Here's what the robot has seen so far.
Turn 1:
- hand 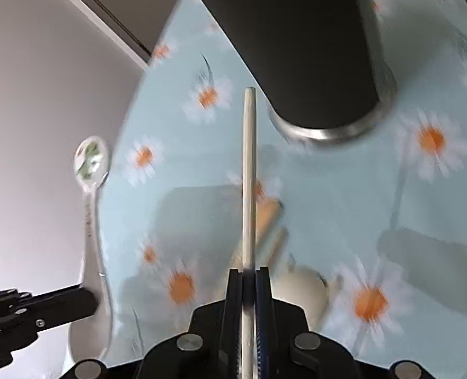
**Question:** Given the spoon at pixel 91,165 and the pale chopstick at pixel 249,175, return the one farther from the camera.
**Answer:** The spoon.

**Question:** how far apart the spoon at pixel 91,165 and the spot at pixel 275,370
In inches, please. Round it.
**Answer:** About 6 inches.

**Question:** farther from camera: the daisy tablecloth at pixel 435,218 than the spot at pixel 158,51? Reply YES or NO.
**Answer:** NO.

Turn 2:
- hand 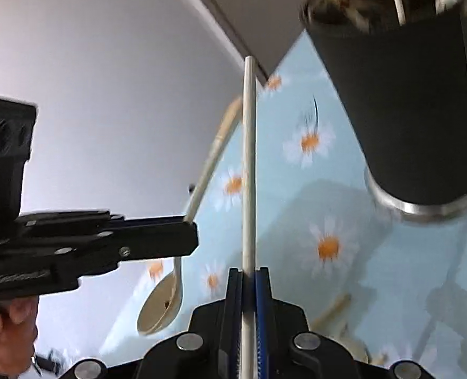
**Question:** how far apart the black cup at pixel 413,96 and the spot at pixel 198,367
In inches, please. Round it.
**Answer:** About 6 inches.

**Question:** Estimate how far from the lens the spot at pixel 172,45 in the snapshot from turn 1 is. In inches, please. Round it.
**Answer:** About 17 inches.

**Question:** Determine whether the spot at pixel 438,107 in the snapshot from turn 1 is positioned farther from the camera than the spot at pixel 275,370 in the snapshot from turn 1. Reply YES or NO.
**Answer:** YES.

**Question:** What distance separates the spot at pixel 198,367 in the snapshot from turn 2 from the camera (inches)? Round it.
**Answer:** About 3 inches.

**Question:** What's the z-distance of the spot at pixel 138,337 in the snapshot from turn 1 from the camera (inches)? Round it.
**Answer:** About 11 inches.

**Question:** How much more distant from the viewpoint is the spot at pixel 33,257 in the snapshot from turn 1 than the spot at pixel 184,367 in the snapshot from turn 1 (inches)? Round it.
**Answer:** About 46 inches.

